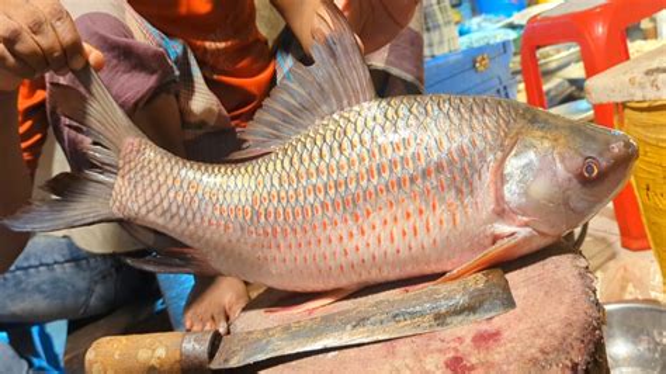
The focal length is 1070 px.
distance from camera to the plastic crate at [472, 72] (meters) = 2.523
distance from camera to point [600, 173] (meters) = 0.988
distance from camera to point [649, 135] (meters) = 1.560
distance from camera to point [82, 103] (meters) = 1.075
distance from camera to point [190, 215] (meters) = 1.088
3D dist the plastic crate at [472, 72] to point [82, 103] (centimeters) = 157.2
